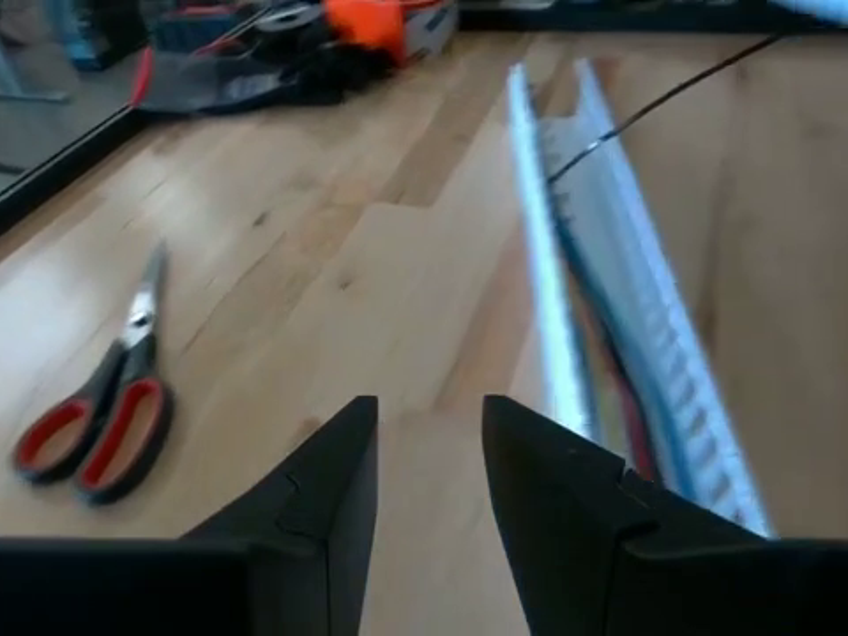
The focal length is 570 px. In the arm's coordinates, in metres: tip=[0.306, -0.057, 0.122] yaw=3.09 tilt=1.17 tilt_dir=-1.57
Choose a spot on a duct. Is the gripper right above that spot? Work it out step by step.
Duct: pixel (636, 336)
Where the gripper would land: below the picture
Error right in the picture ≈ 0.107 m
Error up in the picture ≈ 0.139 m
Picture right, in the arm's axes = (cos(yaw), sin(yaw)) = (cos(3.09), sin(3.09)) = (-0.999, 0.052)
Picture up, in the arm's axes = (-sin(yaw), cos(yaw)) = (-0.052, -0.999)
Move = error right × picture right + error up × picture up = 0.107 × (-0.999, 0.052) + 0.139 × (-0.052, -0.999) = (-0.114, -0.133) m
Goal = tip + move = (0.306, -0.057) + (-0.114, -0.133) = (0.192, -0.190) m
Length of the move = √((-0.114)² + (-0.133)²) = 0.175 m
Lined up (within 0.02 m)? 0.175 ≥ 0.02, so no
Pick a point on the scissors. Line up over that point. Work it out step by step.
Scissors: pixel (98, 416)
Where the gripper would land: below the picture
Error right in the picture ≈ -0.167 m
Error up in the picture ≈ 0.112 m
Picture right, in the arm's axes = (cos(yaw), sin(yaw)) = (cos(3.09), sin(3.09)) = (-0.999, 0.052)
Picture up, in the arm's axes = (-sin(yaw), cos(yaw)) = (-0.052, -0.999)
Move = error right × picture right + error up × picture up = -0.167 × (-0.999, 0.052) + 0.112 × (-0.052, -0.999) = (0.161, -0.121) m
Goal = tip + move = (0.306, -0.057) + (0.161, -0.121) = (0.467, -0.178) m
Length of the move = √(0.161² + (-0.121)²) = 0.201 m
Lined up to begin with (within 0.02 m)? 0.201 ≥ 0.02, so no
